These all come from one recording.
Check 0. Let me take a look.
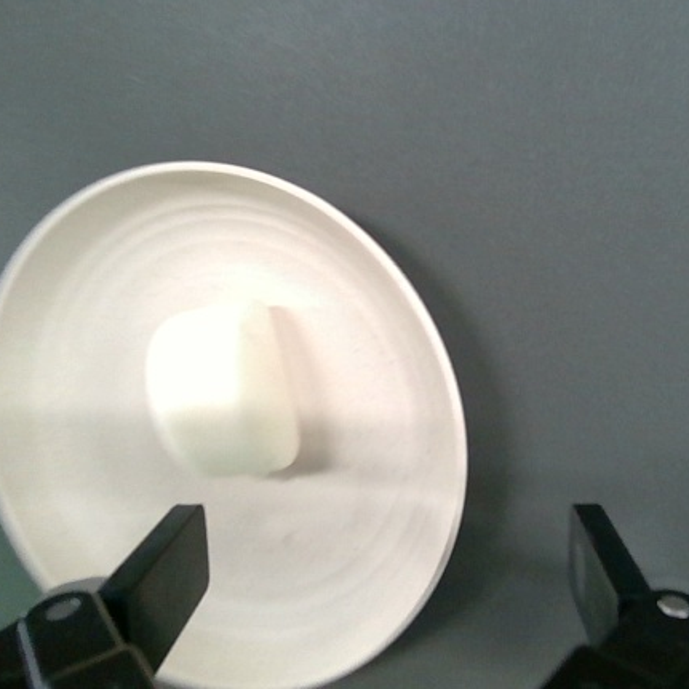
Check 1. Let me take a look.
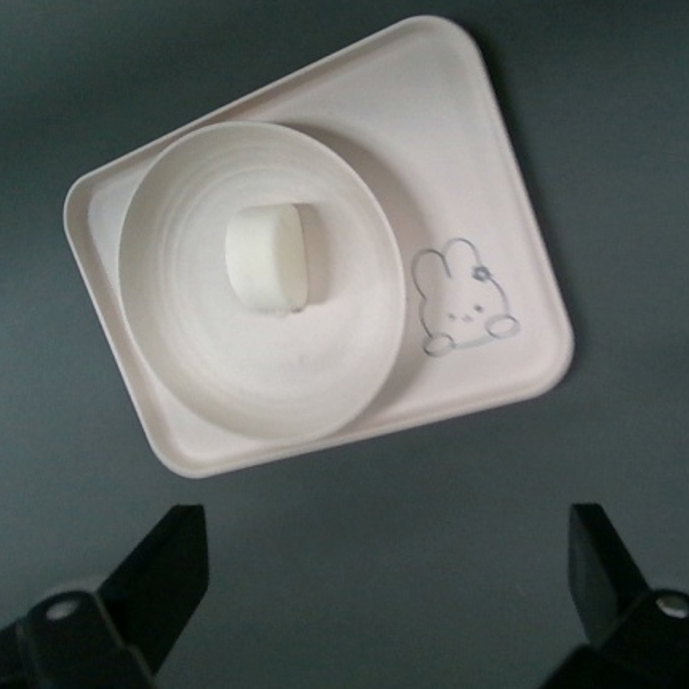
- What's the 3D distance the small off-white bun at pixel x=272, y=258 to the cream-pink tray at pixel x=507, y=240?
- 0.132 metres
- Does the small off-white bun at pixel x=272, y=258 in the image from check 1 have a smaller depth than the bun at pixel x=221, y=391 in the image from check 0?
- No
